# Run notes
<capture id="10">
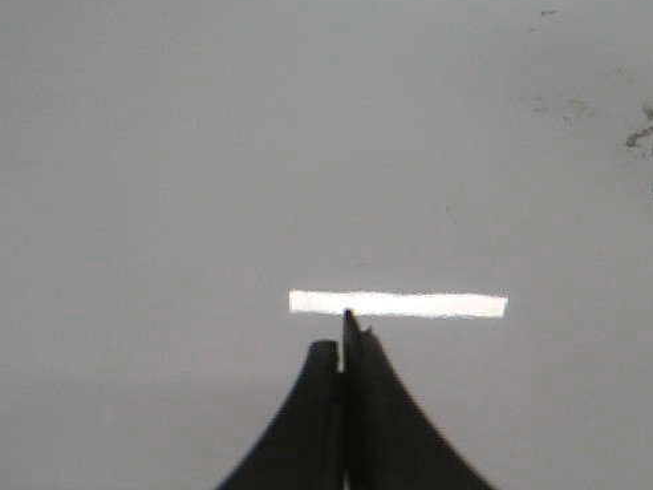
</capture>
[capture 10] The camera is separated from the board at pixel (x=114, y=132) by 356 mm.
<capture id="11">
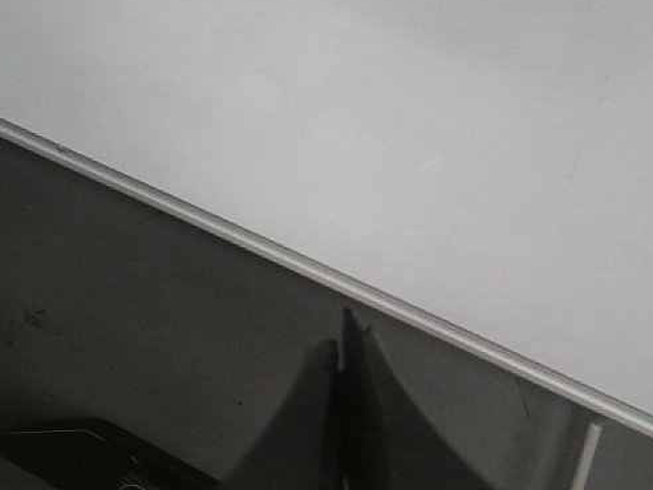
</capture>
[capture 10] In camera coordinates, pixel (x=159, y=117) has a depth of 357 mm.
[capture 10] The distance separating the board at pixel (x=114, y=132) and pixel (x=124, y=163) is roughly 19 mm.
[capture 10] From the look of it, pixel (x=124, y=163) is 354 mm from the camera.
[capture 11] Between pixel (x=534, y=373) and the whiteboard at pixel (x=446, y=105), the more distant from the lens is pixel (x=534, y=373).
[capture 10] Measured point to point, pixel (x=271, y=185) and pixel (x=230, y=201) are 23 mm apart.
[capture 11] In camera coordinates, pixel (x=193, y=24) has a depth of 406 mm.
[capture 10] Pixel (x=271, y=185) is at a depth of 349 mm.
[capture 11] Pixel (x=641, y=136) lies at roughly 343 mm from the camera.
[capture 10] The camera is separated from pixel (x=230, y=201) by 349 mm.
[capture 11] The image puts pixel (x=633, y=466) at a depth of 988 mm.
